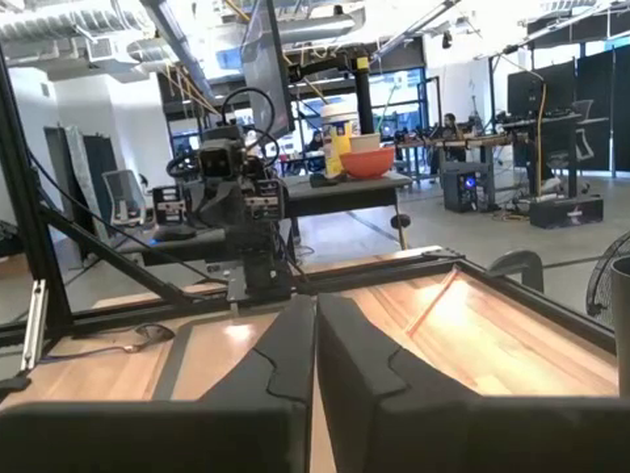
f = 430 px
In this image, which is closer: the surface at [524, 137] or the surface at [390, 283]?
the surface at [390, 283]

In this image, which is closer: the surface at [596, 351] or the surface at [495, 79]?
the surface at [596, 351]

Depth estimate for the surface at [146, 29], please. Answer in m.
roughly 4.25 meters

Report the point-to-point distance between the surface at [202, 22] and the surface at [390, 283]. Answer in m.
roughly 4.74 meters

Say the depth of the surface at [202, 22]. Answer in m.
roughly 4.61 meters

How far does the camera sit from the surface at [441, 220] in m?
roughly 4.72 meters

